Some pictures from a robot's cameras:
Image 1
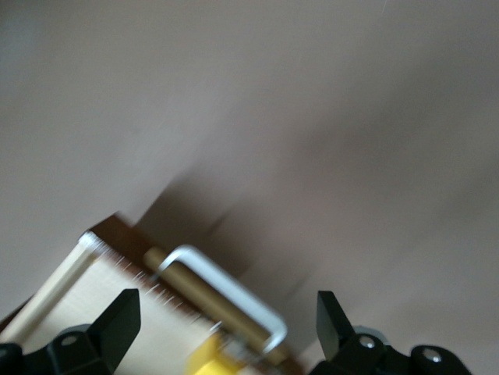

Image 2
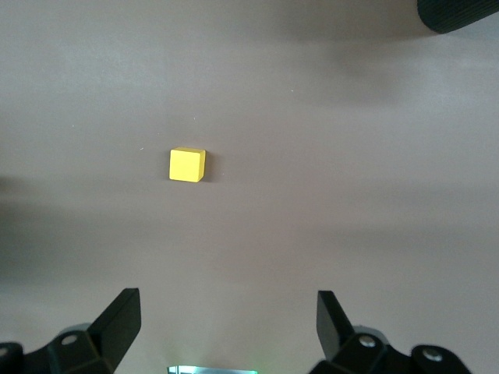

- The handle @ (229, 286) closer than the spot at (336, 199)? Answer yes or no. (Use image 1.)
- Yes
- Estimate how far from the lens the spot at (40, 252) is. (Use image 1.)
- The depth is 0.491 metres.
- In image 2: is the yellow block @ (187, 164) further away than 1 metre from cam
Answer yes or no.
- No
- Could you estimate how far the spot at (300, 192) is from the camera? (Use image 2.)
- Roughly 0.546 metres.
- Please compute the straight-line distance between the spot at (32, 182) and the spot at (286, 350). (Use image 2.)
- My estimate is 0.609 metres.
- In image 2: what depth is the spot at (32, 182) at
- 0.570 metres, roughly.
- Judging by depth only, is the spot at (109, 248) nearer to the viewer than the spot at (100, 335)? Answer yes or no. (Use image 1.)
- No
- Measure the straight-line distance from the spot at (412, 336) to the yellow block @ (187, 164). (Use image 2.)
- Around 0.559 metres.
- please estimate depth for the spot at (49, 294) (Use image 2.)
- Roughly 0.630 metres.
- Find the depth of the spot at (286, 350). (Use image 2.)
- Its depth is about 0.631 metres.
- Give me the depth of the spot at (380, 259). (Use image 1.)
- 0.477 metres from the camera.
